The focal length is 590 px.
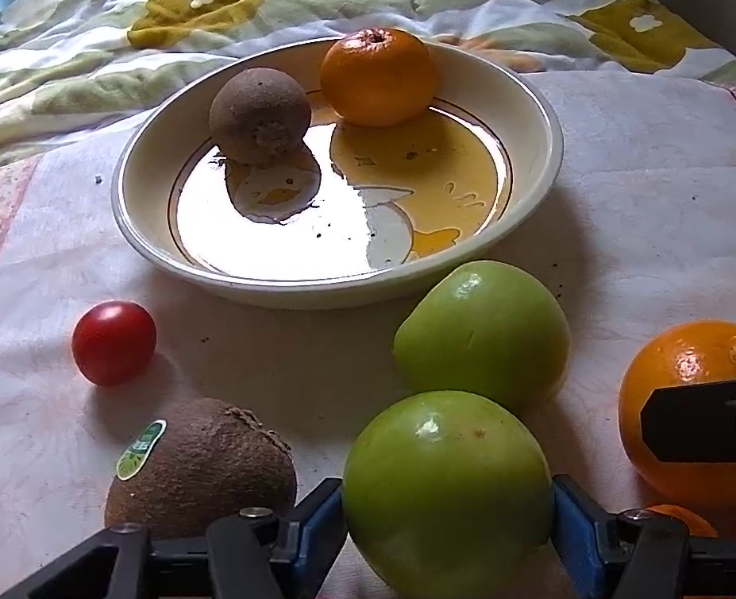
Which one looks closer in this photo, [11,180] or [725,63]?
[11,180]

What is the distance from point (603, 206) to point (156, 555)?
0.242 meters

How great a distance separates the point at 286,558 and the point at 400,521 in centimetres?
2.8

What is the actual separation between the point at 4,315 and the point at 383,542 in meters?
0.226

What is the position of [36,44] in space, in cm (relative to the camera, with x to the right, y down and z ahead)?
(-63.8, -48.8, 92.1)

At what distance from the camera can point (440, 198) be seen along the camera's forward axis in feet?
0.856

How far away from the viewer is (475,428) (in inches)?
4.82

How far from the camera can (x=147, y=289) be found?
0.249 m

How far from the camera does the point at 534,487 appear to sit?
11.8cm

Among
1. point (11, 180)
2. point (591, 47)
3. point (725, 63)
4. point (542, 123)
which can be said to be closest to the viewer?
point (542, 123)

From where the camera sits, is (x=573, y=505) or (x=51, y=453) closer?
(x=573, y=505)

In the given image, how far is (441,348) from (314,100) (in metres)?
0.209

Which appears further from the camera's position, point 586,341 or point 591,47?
point 591,47

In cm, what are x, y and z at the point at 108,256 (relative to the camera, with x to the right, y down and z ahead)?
(-12.5, -2.2, 26.5)

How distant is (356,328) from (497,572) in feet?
0.399

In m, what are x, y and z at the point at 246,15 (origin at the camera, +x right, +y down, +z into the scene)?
(-0.190, -0.422, 0.800)

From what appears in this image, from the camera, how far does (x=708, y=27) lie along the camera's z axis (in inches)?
38.78

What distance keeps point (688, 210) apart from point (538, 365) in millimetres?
157

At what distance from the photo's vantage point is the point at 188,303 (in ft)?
0.789

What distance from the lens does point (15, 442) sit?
0.662 feet

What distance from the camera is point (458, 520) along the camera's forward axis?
0.114 metres

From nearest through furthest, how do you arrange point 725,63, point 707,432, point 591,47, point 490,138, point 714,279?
point 707,432 < point 714,279 < point 490,138 < point 725,63 < point 591,47

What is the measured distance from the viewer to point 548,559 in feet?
0.522
